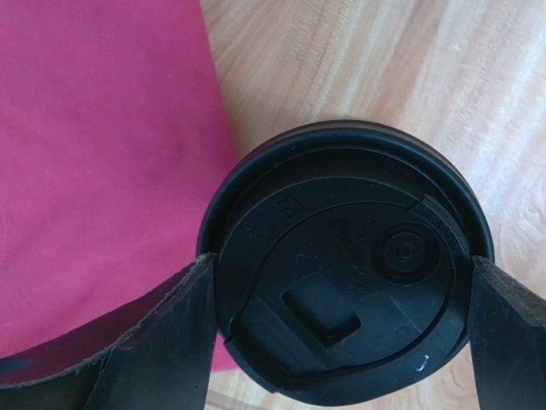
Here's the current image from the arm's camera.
Measured from the camera, the red cloth @ (13, 97) is 9 in away.
Pixel (411, 342) sits 6 in from the camera.
Of pixel (86, 172) and pixel (159, 337), the one sitting further away is pixel (86, 172).
